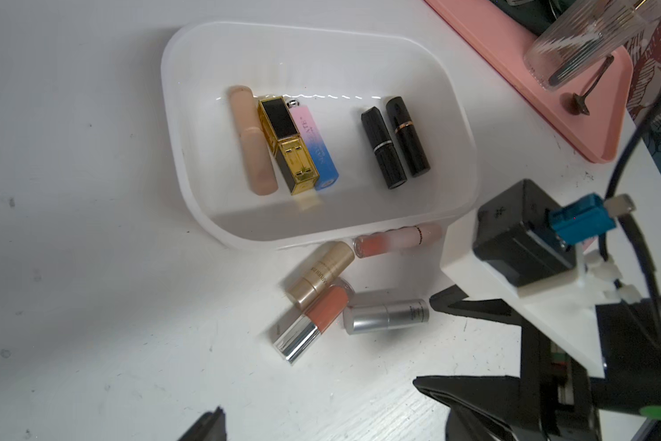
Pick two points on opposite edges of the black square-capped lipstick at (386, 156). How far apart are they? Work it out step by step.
Actual size ≈ 7.8 cm
Opposite edges: (368, 109), (398, 186)
Size in the image = sqrt((398 - 368)^2 + (186 - 109)^2) = 83 px
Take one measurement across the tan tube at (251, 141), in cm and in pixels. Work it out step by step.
Actual size ≈ 9.1 cm
Opposite edges: (236, 85), (266, 194)
Size in the image = sqrt((266 - 236)^2 + (194 - 85)^2) = 113 px
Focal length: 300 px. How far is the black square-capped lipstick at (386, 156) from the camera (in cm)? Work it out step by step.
Depth = focal length * actual size / size in the image = 300 * 7.8 / 83 = 28.2 cm
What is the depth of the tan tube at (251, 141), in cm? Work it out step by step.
Depth = focal length * actual size / size in the image = 300 * 9.1 / 113 = 24.2 cm
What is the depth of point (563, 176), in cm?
41.2
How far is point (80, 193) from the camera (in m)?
0.217
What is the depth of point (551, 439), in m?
0.154
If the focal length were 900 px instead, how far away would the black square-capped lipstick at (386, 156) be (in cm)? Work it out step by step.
Depth = focal length * actual size / size in the image = 900 * 7.8 / 83 = 84.6 cm
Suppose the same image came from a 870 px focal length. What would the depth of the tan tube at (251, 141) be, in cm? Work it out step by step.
Depth = focal length * actual size / size in the image = 870 * 9.1 / 113 = 70.1 cm
